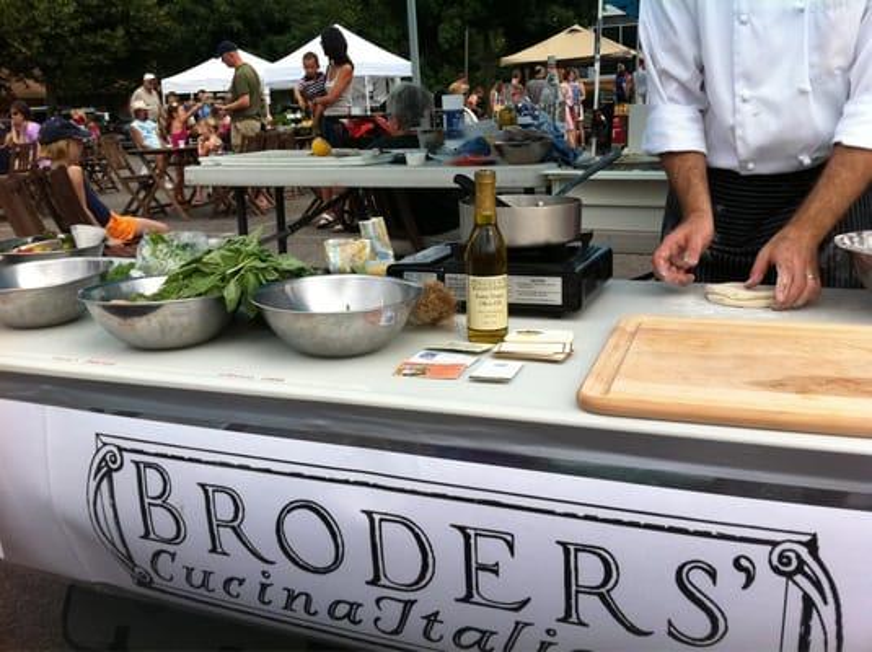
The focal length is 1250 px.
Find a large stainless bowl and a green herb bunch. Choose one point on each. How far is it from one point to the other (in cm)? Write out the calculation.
Large stainless bowl: at (338, 312), depth ~ 218.3 cm
Green herb bunch: at (230, 274), depth ~ 237.4 cm
Offset in the image plane ~ 23.2 cm
Depth offset = 237.4 - 218.3 = 19.1 cm
Distance = sqrt(offset in the image plane**2 + depth offset**2) = sqrt(23.2**2 + 19.1**2) = 30.1 cm
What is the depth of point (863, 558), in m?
1.82
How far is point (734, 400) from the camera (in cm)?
192.5
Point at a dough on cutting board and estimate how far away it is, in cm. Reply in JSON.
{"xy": [740, 295], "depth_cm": 243.8}
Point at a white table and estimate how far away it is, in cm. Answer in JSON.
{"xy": [339, 176], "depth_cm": 471.8}
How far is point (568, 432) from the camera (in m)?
1.96
